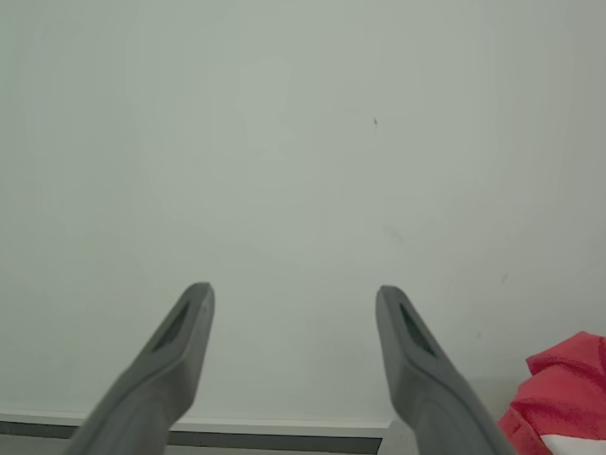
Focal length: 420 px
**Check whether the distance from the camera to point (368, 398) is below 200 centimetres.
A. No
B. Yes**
B.

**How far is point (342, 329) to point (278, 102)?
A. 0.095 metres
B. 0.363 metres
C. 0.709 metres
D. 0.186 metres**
B.

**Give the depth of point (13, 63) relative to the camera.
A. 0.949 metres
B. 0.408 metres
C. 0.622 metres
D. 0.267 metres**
C.

